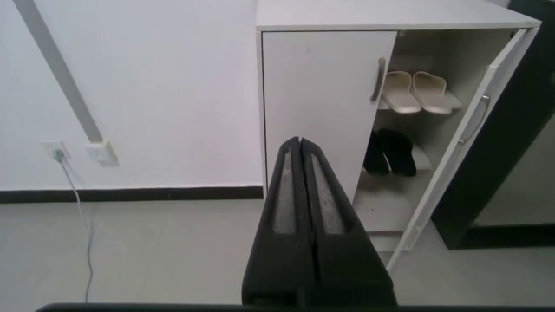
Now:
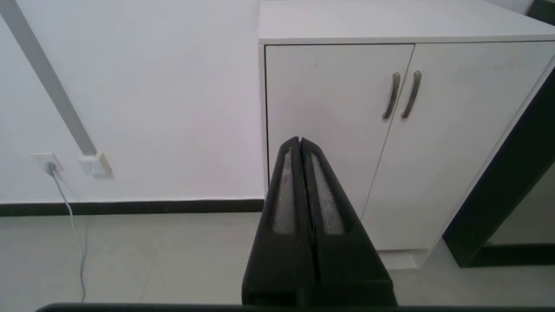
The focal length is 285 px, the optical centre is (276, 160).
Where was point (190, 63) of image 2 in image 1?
[192, 53]
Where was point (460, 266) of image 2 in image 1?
[449, 248]
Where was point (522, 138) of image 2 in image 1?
[502, 122]
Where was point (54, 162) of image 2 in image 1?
[62, 149]
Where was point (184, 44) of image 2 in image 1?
[187, 35]
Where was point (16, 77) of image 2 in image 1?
[29, 67]
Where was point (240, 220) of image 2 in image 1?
[240, 207]
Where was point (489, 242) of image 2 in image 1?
[475, 223]
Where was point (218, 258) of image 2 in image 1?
[218, 241]
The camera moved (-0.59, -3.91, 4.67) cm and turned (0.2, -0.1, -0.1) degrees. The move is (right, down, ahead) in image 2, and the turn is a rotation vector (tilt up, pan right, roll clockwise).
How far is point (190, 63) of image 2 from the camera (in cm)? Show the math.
Same point in image 1: (192, 53)
Lens distortion: small
With the camera's turn undone = (192, 53) rotated by (-0.2, 0.1, 0.1) degrees = (193, 54)
Disparity in y = 54 - 63 = -9 px, too small to triangulate
Estimated depth ≈ 69.8 cm
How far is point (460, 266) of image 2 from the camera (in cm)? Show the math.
Same point in image 1: (449, 248)
Lens distortion: small
With the camera's turn undone = (449, 248) rotated by (-0.2, 0.1, 0.1) degrees = (450, 249)
Disparity in y = 249 - 266 = -17 px
Pixels from centre = 249 - 160 = 89 px
Depth = (focal length * move down - pixels from centre * move ahead) / disparity = (285 * (-3.91) - 89 * 4.67) / (-17) = (-1114.35 - 415.63) / (-17) = -1529.98 / (-17) = 90.0 cm
